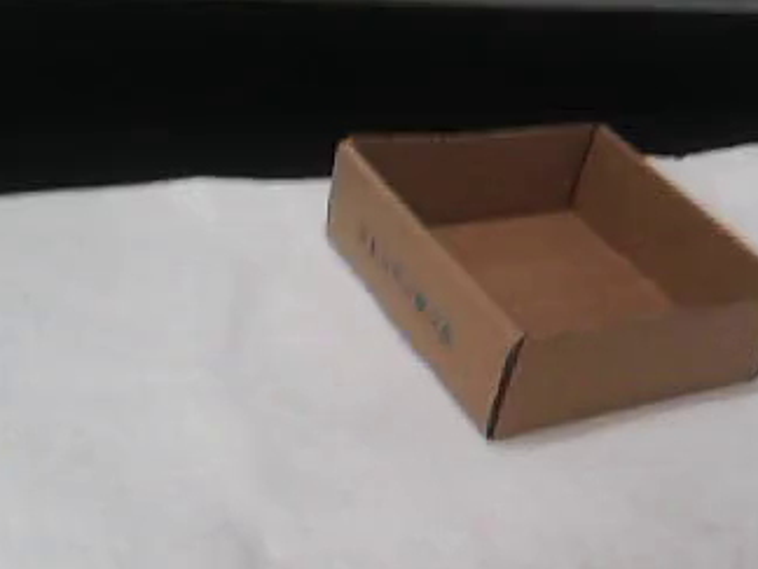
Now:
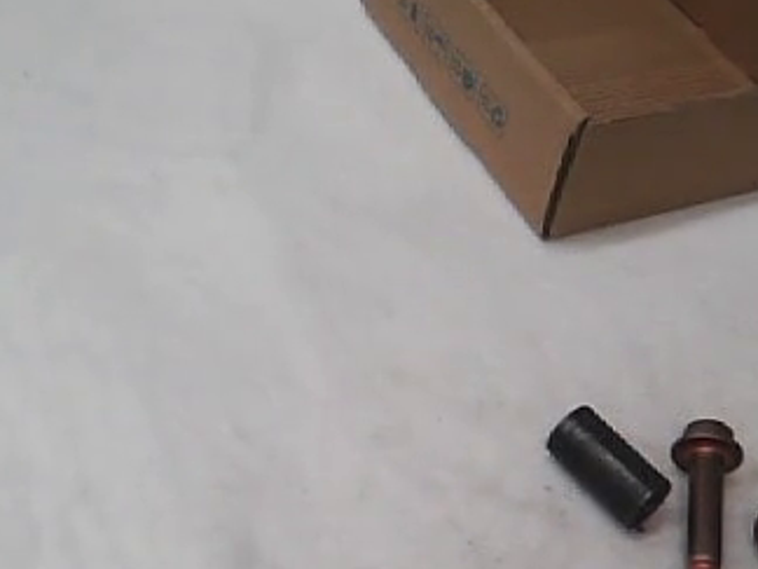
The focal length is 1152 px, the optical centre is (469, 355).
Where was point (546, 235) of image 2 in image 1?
[490, 436]
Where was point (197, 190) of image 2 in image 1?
[178, 400]
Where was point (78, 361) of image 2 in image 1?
[67, 553]
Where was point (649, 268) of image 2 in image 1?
[583, 465]
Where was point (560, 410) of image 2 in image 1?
out of view
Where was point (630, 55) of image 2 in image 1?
[564, 280]
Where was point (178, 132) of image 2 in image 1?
[162, 349]
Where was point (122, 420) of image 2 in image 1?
out of view
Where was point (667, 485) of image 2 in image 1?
out of view
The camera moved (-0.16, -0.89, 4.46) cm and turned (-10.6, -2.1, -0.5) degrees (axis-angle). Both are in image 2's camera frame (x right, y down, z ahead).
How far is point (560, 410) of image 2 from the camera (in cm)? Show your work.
Same point in image 1: out of view, so can't triangulate
Depth ≈ 34.9 cm
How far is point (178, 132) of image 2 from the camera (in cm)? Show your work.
Same point in image 1: (162, 349)
Lens distortion: small
With the camera's turn undone = (162, 349) rotated by (10.6, 2.1, 0.5) degrees = (203, 132)
Parallax in x = 203 − 178 = 25 px
Pixels from centre = 203 − 469 = -266 px
Depth = (focal length × move right − pixels from centre × move ahead) ÷ parallax = (1152 × (-0.16) − (-266) × 4.46) ÷ 25 = (-184.32 − (-1186.36)) ÷ 25 = 1002.04 ÷ 25 = 40.1 cm
